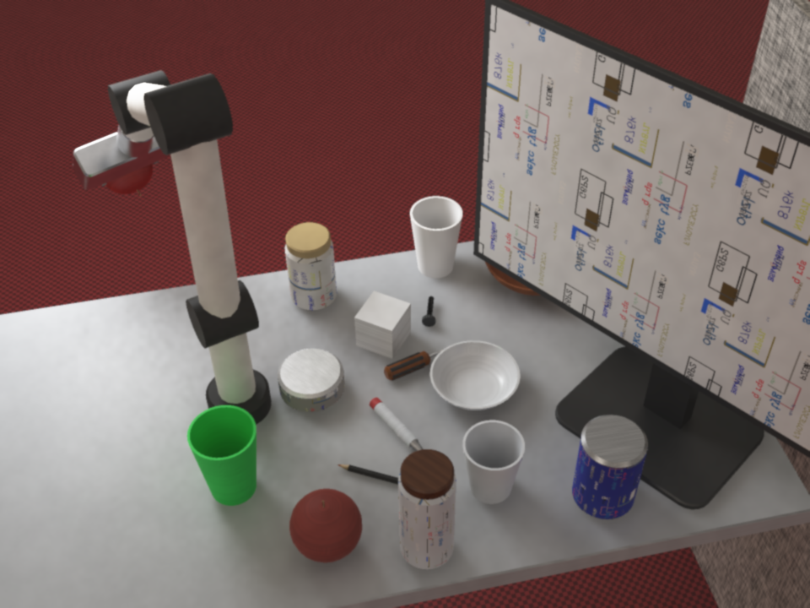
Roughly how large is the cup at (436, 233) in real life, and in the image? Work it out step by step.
True span ≈ 11.6 cm
Endpoints: (436, 197), (436, 278)
Span in pixels = 278 − 197 = 81 px
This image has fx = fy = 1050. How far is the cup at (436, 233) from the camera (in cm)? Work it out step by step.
Depth = focal length × true span / span in pixels = 1050 × 11.6 / 81 = 150.4 cm
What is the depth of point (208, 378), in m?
1.383
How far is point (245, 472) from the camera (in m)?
1.200
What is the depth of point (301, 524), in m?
1.148
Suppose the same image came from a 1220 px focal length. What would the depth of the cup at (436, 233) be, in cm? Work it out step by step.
Depth = focal length × true span / span in pixels = 1220 × 11.6 / 81 = 174.7 cm
